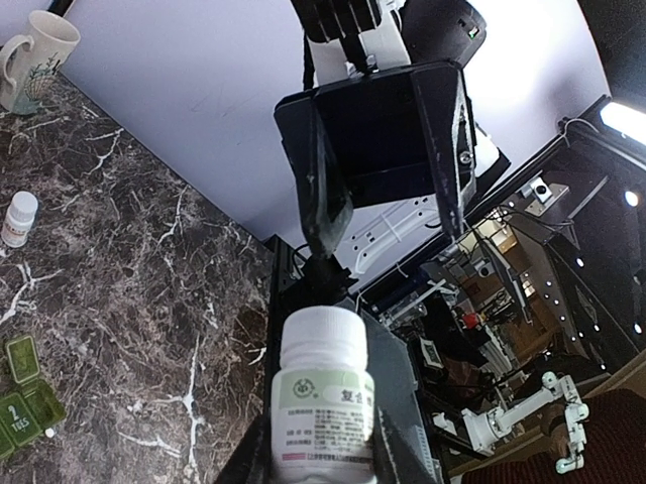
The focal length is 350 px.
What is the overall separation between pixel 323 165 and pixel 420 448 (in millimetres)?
761

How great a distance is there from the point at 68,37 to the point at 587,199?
0.998 m

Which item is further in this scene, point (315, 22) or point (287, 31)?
point (287, 31)

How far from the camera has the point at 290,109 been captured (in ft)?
0.507

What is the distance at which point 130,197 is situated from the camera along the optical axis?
48.8 cm

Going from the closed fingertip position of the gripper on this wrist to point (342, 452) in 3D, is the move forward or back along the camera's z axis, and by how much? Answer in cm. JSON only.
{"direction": "back", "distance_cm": 2.3}

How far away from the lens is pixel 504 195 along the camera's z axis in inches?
29.93

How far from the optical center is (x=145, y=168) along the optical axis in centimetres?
56.0

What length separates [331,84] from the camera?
16.8 cm

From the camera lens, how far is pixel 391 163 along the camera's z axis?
17.4cm

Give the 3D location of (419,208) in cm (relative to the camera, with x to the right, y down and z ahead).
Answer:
(16.2, -5.5, 51.8)

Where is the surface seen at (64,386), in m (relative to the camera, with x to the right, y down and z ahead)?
(-0.233, 0.133, 0.245)

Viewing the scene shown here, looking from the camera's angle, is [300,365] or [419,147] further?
[419,147]

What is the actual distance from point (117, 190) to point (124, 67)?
0.997 ft

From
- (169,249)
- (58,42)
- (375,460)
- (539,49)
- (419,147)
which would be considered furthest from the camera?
(539,49)

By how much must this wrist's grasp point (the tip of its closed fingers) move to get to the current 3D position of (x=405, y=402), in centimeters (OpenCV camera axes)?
(21.6, 33.0, 66.5)

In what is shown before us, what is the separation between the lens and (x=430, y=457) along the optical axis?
26.21 inches

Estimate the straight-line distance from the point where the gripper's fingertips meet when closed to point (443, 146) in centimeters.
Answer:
9.9

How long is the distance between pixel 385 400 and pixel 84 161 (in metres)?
0.735

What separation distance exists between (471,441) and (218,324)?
868mm

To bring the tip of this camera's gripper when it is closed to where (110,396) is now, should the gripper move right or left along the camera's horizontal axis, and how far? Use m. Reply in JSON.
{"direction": "left", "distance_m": 0.204}

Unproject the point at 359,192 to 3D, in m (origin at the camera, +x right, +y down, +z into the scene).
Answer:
(0.024, -0.027, 0.182)

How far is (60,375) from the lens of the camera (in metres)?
0.248

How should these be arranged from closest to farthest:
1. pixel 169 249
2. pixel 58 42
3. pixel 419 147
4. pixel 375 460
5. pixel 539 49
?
1. pixel 375 460
2. pixel 419 147
3. pixel 58 42
4. pixel 169 249
5. pixel 539 49

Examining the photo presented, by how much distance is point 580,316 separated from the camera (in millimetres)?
4799

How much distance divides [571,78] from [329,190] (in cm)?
85.1
